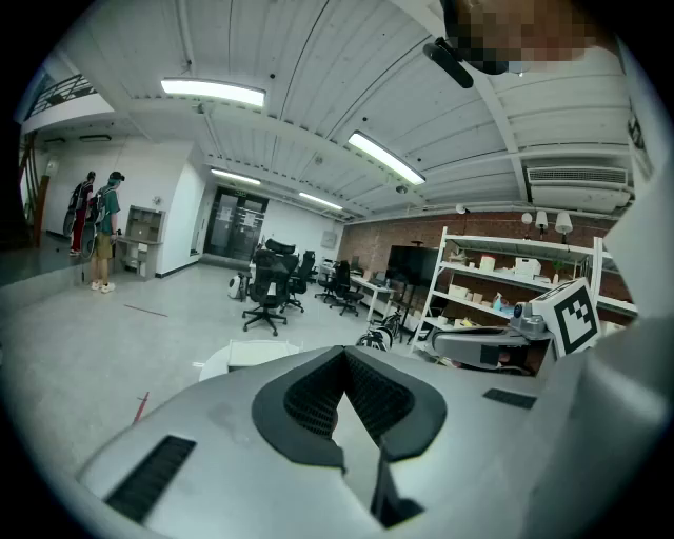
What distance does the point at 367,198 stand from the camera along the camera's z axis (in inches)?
149.98

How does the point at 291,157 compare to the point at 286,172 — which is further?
the point at 286,172

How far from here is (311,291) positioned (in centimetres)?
434.9

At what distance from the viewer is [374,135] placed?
5.547ft

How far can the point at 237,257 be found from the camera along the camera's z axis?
4603mm

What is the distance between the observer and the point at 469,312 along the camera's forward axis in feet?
6.53

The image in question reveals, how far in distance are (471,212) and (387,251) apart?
2052 millimetres

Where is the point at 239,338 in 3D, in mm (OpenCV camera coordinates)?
(-1126, 771, 1544)

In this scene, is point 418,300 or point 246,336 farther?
point 418,300

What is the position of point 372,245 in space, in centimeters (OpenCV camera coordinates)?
(90.9, -68.0, 436.4)

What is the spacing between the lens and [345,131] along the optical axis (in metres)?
1.73

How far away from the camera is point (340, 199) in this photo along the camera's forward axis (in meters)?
4.19

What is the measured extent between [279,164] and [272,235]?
2451mm

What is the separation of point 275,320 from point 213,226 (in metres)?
4.14

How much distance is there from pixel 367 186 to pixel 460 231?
6.887 feet

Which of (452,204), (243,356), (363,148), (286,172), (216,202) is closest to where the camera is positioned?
(243,356)

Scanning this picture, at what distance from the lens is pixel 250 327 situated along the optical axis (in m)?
1.82

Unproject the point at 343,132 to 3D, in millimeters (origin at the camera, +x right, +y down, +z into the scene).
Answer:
(56, -1868, 1757)

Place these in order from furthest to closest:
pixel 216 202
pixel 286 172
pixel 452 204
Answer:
pixel 216 202
pixel 286 172
pixel 452 204

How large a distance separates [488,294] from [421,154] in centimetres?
221.1

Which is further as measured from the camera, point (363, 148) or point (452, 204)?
point (452, 204)

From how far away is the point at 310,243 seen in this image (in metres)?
5.41

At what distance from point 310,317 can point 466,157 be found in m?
3.35
